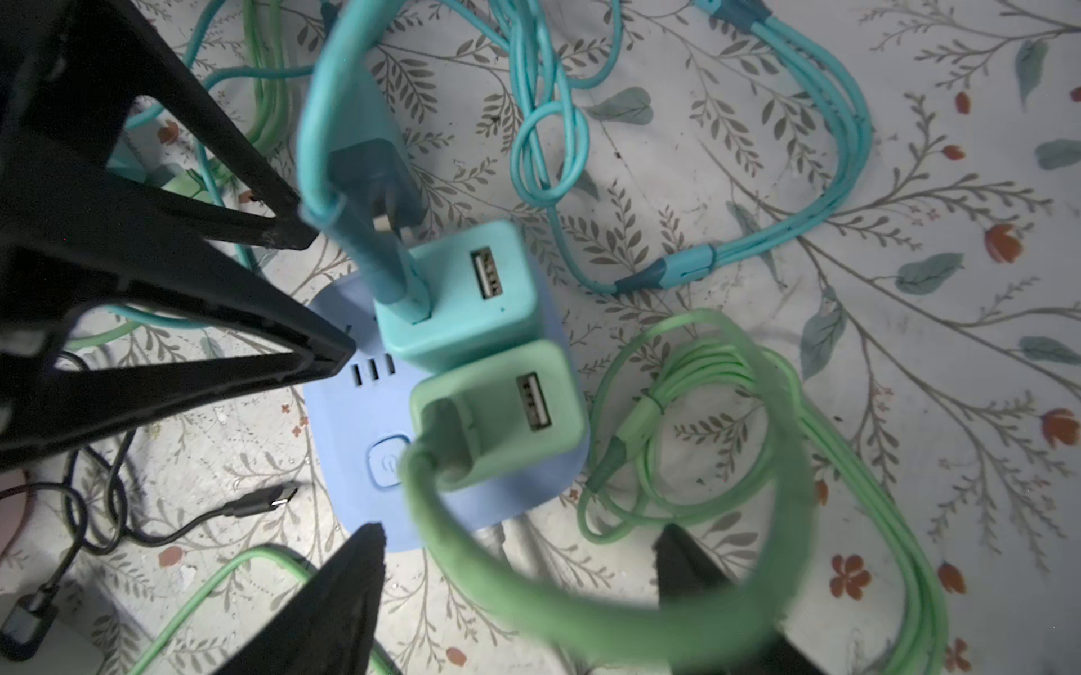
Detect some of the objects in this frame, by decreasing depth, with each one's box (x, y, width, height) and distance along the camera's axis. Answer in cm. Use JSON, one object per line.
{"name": "teal cable", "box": [578, 312, 371, 363], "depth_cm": 14.4}
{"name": "blue power adapter", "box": [303, 258, 286, 294], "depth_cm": 13.7}
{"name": "blue power adapter", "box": [328, 69, 97, 166], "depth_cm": 13.7}
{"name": "teal USB charger", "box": [375, 220, 167, 153], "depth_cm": 9.2}
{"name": "green USB charger", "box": [410, 340, 178, 151], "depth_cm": 8.9}

